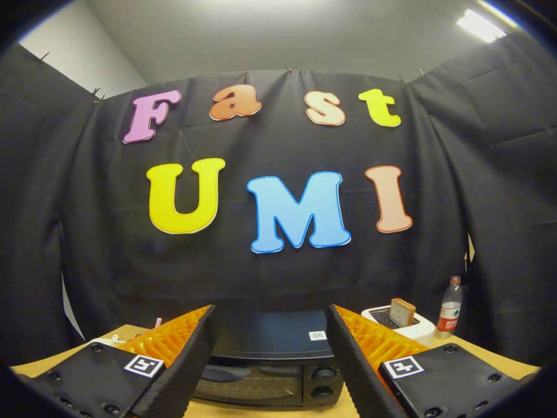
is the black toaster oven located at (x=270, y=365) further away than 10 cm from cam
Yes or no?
Yes

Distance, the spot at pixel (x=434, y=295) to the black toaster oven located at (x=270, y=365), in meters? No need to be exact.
About 0.79 m

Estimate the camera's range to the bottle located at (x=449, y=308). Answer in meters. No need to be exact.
About 0.43 m

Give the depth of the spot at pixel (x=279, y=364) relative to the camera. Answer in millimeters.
About 272 mm

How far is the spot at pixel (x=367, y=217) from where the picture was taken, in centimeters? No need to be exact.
About 82 cm

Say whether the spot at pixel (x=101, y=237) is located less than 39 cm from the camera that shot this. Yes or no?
No

